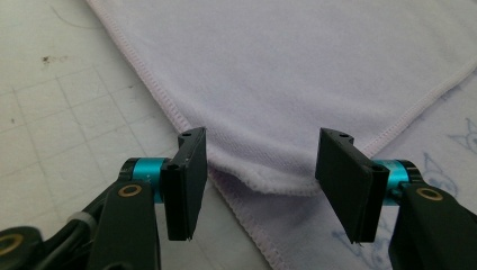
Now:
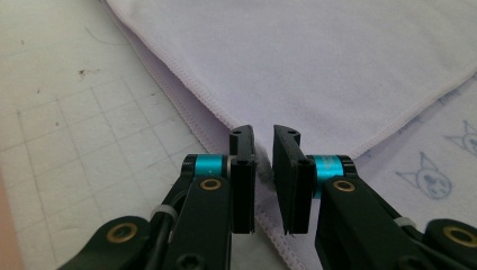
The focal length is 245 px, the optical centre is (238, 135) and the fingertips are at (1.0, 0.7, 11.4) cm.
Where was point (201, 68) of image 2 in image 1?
[186, 57]
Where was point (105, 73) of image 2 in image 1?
[74, 61]
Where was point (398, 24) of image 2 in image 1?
[397, 13]
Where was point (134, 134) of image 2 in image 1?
[107, 133]
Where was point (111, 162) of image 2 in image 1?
[80, 167]
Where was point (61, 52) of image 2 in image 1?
[20, 34]
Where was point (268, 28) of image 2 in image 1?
[260, 15]
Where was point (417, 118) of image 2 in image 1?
[420, 116]
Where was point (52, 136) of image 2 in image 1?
[6, 136]
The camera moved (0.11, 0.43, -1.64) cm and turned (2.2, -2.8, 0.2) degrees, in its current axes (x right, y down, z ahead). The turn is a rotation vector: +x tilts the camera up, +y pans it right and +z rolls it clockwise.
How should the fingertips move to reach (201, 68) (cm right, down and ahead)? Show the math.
Match in image 1: (186, 57)
Lens distortion: small
Without the rotation = (186, 57) rotated by (-2.2, 2.8, -0.2) degrees = (199, 68)
Disparity in x = 199 - 201 = -2 px, too small to triangulate
Depth by eye ≈ 17.5 cm
Right of the camera = (x - centre x) · depth / focal length = (201 - 238) · 17.5 / 245 = -2.6 cm
Down from the camera = (y - centre y) · depth / focal length = (68 - 135) · 17.5 / 245 = -4.8 cm
From the fingertips = (right, down, depth) - fingertips = (-2.6, -4.8, 17.5) - (1.0, 0.7, 11.4) = (-3.6, -5.5, 6.1) cm
Would closing now pinch that exact spot? no
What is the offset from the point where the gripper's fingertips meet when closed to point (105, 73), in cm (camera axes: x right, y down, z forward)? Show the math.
Match in image 1: (74, 61)
Lens distortion: small
Without the rotation = (74, 61) rotated by (-2.2, 2.8, -0.2) degrees = (92, 74)
Disparity in x = 92 - 105 = -13 px
Pixels from centre = 92 - 238 = -146 px
Depth = (focal length · move right - pixels from centre · move ahead) / disparity = (245 · 0.11 - (-146) · (-1.64)) / (-13) = (26.95 - 239.44) / (-13) = -212.49 / (-13) = 16.3 cm
Right of the camera ≈ -9.0 cm
Down from the camera ≈ -4.1 cm
From the fingertips = (right, down, depth) - fingertips = (-9.0, -4.1, 16.3) - (1.0, 0.7, 11.4) = (-10.0, -4.8, 4.9) cm
Would closing now pinch that exact spot? no
